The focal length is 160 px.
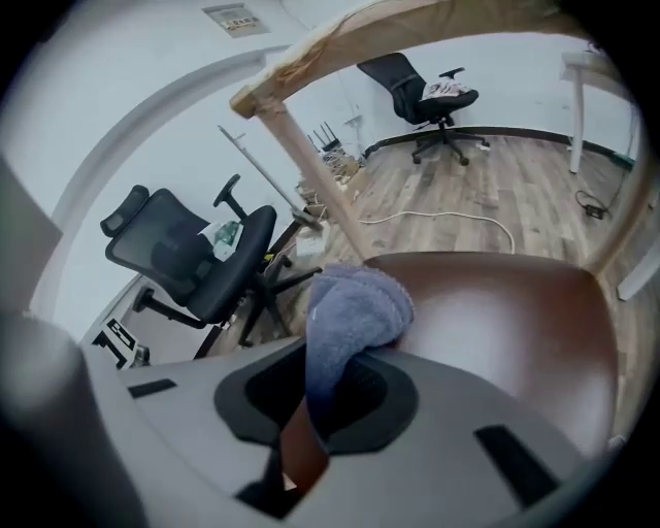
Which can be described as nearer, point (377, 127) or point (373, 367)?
point (373, 367)

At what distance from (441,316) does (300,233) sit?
110.1 cm

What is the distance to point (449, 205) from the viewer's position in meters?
0.67

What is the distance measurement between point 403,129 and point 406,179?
1.02 metres

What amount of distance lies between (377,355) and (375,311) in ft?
0.08

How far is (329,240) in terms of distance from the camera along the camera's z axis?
1042 mm

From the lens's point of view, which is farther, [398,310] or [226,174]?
[226,174]

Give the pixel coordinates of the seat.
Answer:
(495, 309)

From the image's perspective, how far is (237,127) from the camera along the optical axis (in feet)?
2.76

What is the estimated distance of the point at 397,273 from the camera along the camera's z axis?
7.73 inches

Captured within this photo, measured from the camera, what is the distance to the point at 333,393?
0.269ft

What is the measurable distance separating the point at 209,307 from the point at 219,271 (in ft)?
0.62

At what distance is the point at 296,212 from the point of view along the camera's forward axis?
0.99 m

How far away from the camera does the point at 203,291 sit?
510mm

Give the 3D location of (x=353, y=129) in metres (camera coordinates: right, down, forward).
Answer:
(0.352, -1.486, 1.392)

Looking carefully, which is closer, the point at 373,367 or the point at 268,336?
the point at 373,367

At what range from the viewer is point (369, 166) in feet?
4.77

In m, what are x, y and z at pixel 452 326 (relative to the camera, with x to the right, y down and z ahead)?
(0.132, 0.063, 0.123)

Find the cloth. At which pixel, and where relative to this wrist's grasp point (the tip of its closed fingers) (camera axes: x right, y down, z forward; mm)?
(351,309), offset (23, -29, -27)
